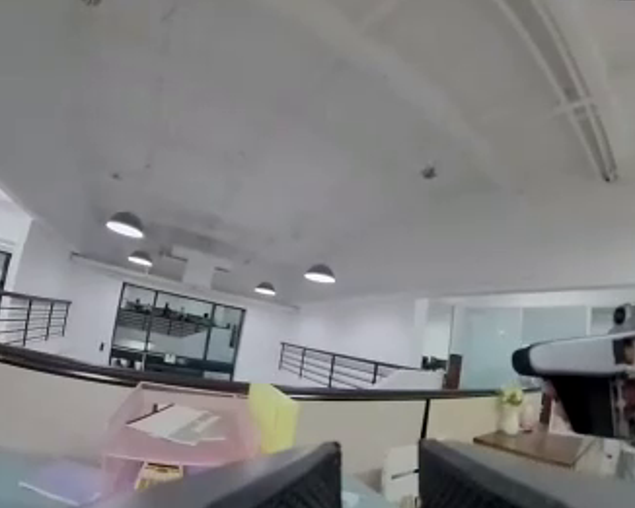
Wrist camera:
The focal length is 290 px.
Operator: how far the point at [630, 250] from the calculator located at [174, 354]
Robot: not in frame
Operator: Give a pixel on a white ceiling, and its distance along the optical axis in centimeters.
Robot: [291, 41], 252cm
Operator: Give me the depth of the point at [373, 193].
Robot: approximately 446cm
Operator: Checking: how far is the point at [620, 207] from the point at [279, 181]?
Robot: approximately 456cm
